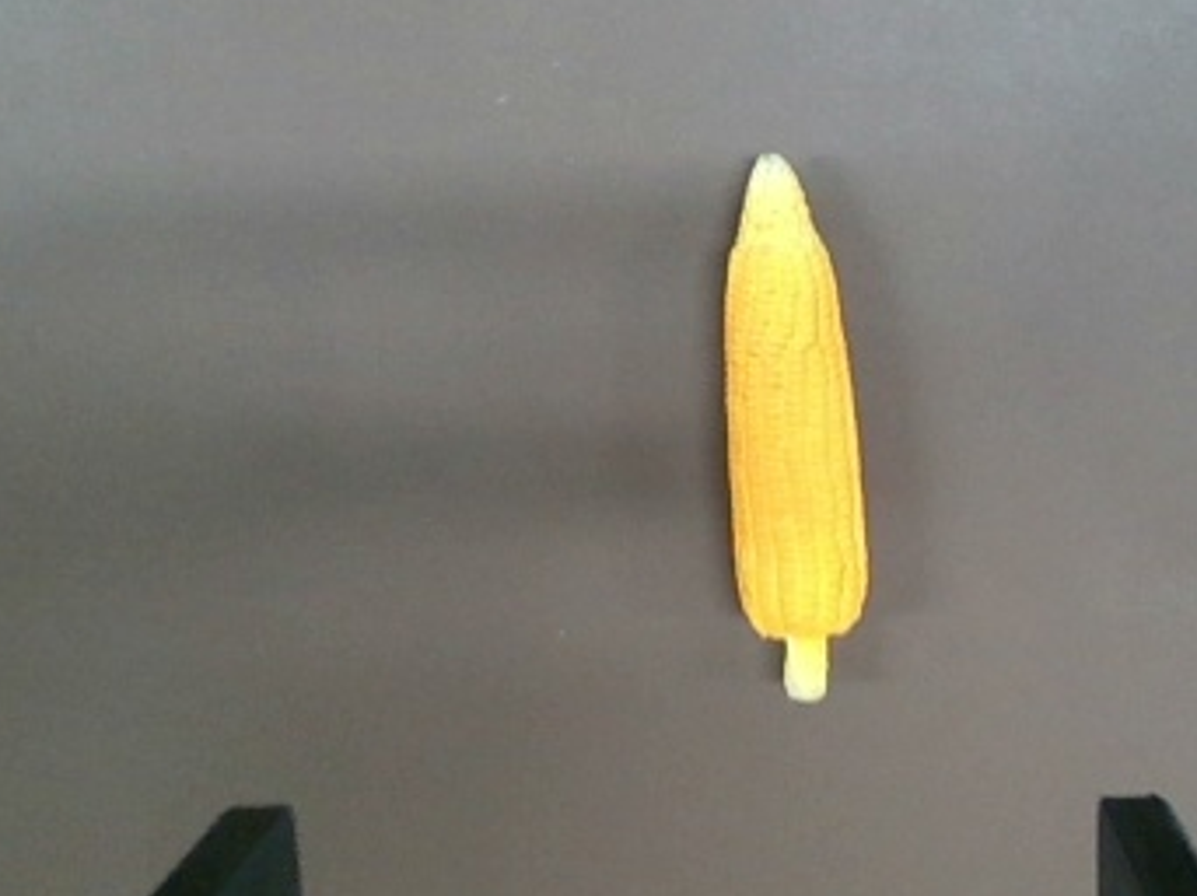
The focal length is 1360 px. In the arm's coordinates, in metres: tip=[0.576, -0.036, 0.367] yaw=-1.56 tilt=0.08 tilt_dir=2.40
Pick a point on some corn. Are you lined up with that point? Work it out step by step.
Corn: pixel (789, 383)
Where the gripper would land: (801, 337)
Gap right in the image: about -0.005 m
Gap up in the image: about -0.016 m
Image right, in the arm's axes = (cos(yaw), sin(yaw)) = (cos(-1.56), sin(-1.56)) = (0.011, -1.000)
Image up, in the arm's axes = (-sin(yaw), cos(yaw)) = (1.000, 0.011)
Move = gap right * image right + gap up * image up = -0.005 * (0.011, -1.000) + (-0.016) * (1.000, 0.011) = (-0.016, 0.005) m
New position = tip + move = (0.576, -0.036) + (-0.016, 0.005) = (0.560, -0.031) m
Length of the move = sqrt((-0.016)^2 + 0.005^2) = 0.017 m
Lined up (within 0.02 m)? 0.017 < 0.02, so yes
